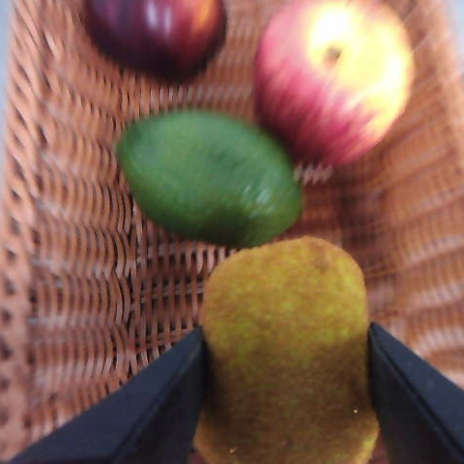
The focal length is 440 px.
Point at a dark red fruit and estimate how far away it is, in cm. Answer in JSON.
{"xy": [156, 29], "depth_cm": 19.7}
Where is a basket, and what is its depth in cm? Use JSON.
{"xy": [58, 290], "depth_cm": 16.8}
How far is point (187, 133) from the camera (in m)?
0.18
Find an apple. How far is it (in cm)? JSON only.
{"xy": [334, 75], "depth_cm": 18.0}
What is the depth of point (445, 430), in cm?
7.4
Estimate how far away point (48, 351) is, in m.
0.16
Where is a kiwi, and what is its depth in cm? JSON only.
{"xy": [286, 348], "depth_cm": 10.7}
